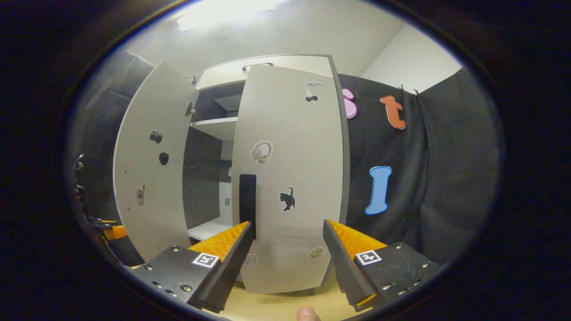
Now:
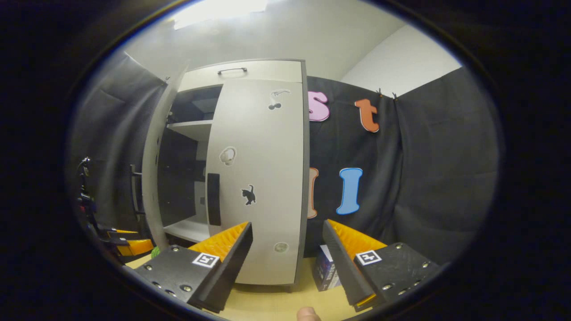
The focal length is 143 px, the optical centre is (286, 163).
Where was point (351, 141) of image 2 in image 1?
[379, 139]
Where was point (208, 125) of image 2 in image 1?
[233, 123]
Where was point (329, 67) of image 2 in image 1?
[347, 64]
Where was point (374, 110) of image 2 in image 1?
[399, 107]
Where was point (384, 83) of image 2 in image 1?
[405, 80]
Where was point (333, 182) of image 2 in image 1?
[363, 181]
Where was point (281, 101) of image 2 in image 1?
[316, 94]
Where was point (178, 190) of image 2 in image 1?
[202, 191]
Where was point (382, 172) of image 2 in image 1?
[409, 170]
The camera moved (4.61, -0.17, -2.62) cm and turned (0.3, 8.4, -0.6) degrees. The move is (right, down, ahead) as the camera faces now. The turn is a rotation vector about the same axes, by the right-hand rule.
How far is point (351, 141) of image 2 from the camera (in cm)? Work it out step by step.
Same point in image 1: (379, 139)
Lens distortion: too large to triangulate
Depth by eye ≈ 78.1 cm
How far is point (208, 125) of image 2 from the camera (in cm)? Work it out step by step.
Same point in image 1: (233, 123)
Lens distortion: too large to triangulate
Depth by eye ≈ 42.4 cm
